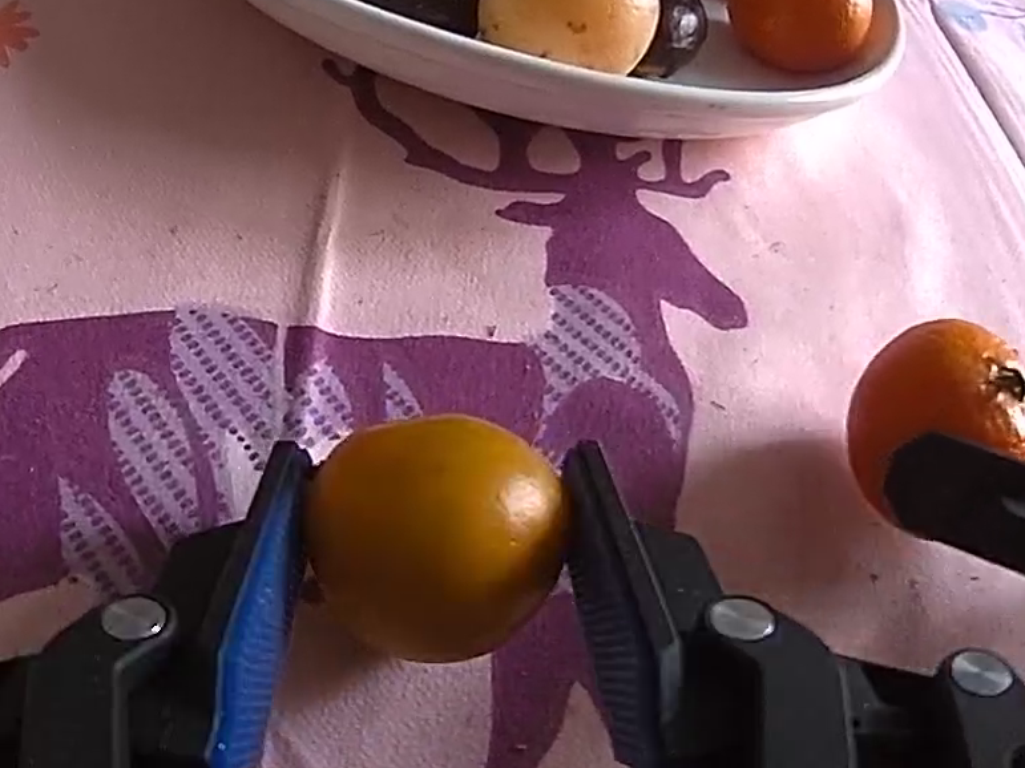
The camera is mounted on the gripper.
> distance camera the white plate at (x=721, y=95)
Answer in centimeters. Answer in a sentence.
The estimated depth of the white plate at (x=721, y=95) from the camera is 16.9 centimeters.
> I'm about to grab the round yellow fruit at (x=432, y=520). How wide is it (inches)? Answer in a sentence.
The real-world width of the round yellow fruit at (x=432, y=520) is close to 1.4 inches.
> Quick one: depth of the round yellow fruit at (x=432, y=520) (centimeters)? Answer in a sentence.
The round yellow fruit at (x=432, y=520) lies at roughly 9.9 centimeters from the camera.
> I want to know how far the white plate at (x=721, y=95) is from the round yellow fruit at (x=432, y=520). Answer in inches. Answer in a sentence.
In the real scene, the white plate at (x=721, y=95) and the round yellow fruit at (x=432, y=520) are separated by 4.6 inches, point to point.
